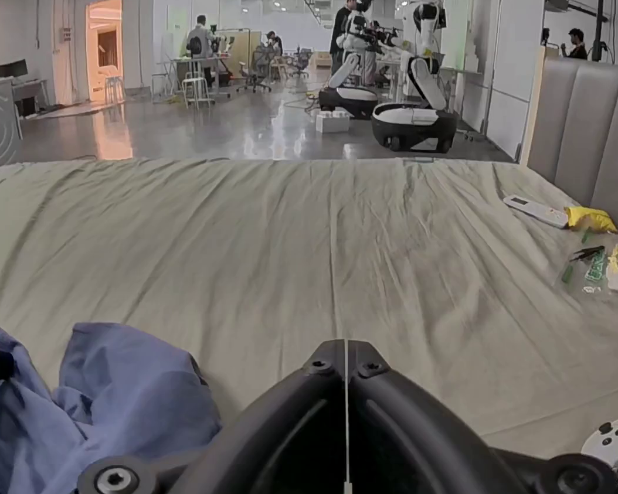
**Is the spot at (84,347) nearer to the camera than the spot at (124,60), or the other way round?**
the spot at (84,347)

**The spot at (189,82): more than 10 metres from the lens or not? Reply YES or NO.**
NO

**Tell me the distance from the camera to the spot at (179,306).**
0.399 metres

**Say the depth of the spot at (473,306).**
0.384 metres

